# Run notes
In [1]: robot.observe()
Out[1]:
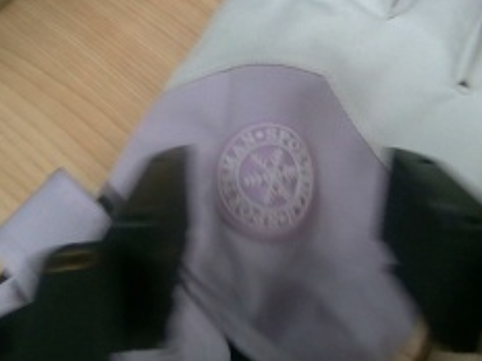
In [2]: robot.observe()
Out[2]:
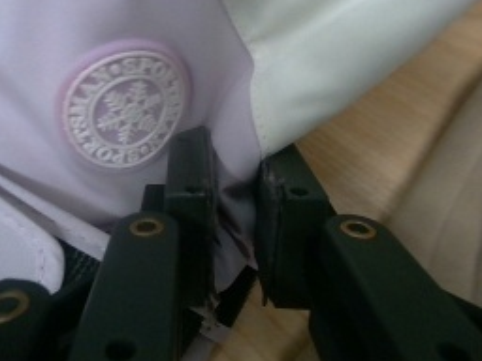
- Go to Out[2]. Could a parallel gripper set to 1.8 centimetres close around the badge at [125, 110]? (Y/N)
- N
